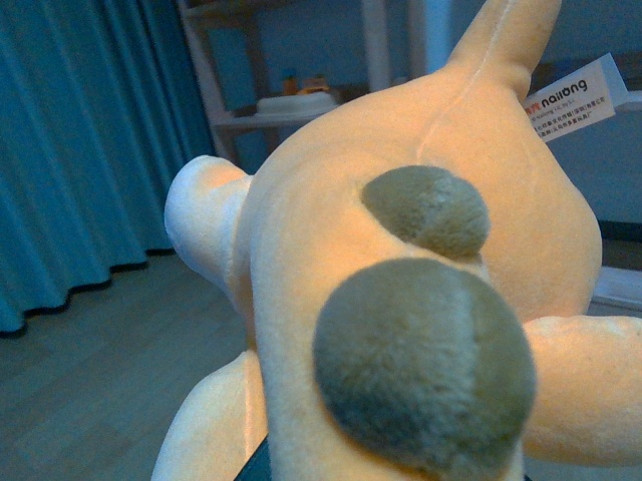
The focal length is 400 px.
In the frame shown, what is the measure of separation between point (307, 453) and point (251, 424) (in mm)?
52

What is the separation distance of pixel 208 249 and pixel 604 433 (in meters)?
0.118

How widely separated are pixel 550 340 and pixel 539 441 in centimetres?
2.5

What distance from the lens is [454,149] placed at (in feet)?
0.359

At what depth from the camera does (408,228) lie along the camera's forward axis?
68 mm

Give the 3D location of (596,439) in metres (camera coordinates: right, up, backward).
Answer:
(0.064, -0.046, -0.093)

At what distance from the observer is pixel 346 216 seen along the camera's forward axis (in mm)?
71

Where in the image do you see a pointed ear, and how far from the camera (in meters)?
(502, 41), 0.134 meters

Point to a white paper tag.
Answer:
(576, 101)

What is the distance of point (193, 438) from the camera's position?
11.3cm

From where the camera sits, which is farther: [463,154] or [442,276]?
[463,154]

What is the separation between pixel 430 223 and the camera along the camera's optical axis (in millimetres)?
67

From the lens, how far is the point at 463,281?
0.206 feet

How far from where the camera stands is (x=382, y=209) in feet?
0.230

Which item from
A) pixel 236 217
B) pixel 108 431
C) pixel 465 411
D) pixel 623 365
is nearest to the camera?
pixel 465 411

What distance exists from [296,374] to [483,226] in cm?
4.1

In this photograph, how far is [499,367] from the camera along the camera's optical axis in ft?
0.183

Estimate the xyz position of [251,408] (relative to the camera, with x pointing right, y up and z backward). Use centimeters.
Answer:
(-2.0, -4.6, -11.2)

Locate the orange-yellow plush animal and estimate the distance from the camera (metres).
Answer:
[401,219], 0.069 metres

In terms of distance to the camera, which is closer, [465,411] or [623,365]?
[465,411]
